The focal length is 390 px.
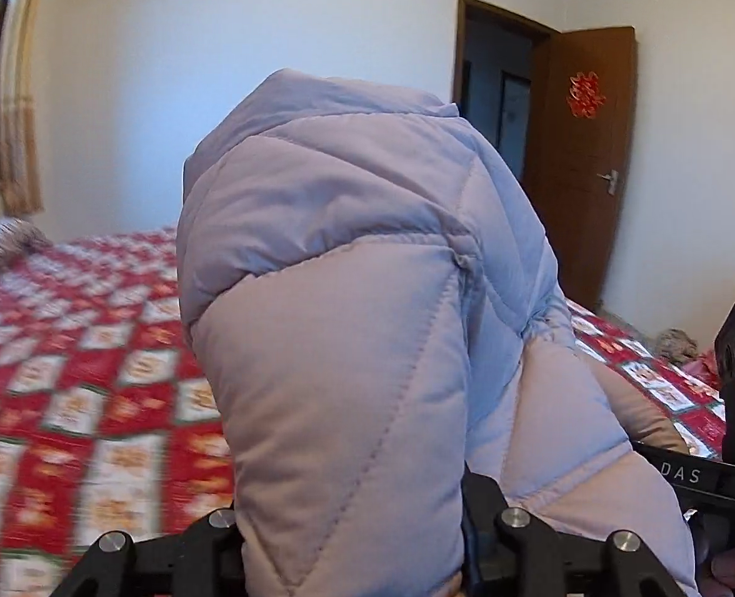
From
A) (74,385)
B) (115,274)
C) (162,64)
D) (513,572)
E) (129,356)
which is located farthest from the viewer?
(162,64)

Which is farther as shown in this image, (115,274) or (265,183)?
(115,274)

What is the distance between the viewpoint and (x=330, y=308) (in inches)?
3.19

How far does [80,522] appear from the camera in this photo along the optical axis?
8.86 inches

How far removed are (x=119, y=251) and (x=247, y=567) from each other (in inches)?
46.63

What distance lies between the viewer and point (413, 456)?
6.9 cm

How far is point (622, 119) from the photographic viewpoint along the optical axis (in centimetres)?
175.0

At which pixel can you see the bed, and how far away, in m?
(50, 414), 0.337 m

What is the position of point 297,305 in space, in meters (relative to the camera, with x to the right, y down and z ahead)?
(-0.015, 0.001, 0.083)

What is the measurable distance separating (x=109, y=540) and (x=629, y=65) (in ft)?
8.756

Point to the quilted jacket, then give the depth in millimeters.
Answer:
(362, 301), 82 millimeters

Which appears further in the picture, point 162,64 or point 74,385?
point 162,64

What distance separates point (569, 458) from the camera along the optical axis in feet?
0.342

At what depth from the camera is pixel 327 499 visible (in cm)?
6.4

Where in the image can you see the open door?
(587, 158)

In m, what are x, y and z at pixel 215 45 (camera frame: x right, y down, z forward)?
(-0.811, -1.413, 1.651)

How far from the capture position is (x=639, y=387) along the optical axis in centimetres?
47.9

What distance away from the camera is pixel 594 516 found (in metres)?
0.089

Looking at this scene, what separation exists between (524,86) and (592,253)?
2.879 m

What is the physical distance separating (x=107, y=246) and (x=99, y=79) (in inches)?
50.62
